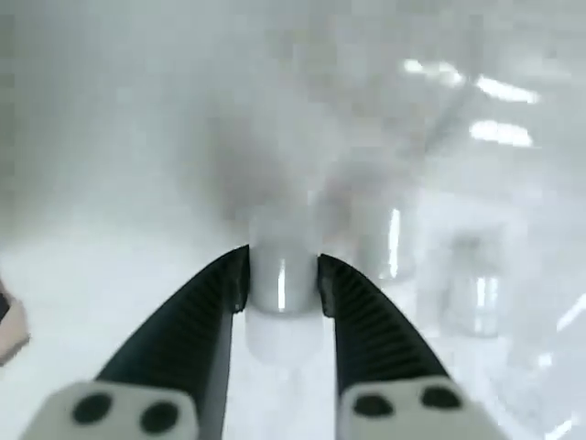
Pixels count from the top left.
In the comparison between the spot at pixel [494, 379] and the spot at pixel [259, 306], the closer to the camera is the spot at pixel [259, 306].
In the comparison between the spot at pixel [267, 63] and the spot at pixel [82, 359], the closer to the camera is the spot at pixel [267, 63].
In the comparison between the spot at pixel [353, 316] and the spot at pixel [219, 148], the closer to the camera is the spot at pixel [353, 316].
The spot at pixel [126, 92] sits 4.7 in from the camera.
The distance separating the spot at pixel [267, 63] and the spot at pixel [353, 316] is roughly 2.9 in.
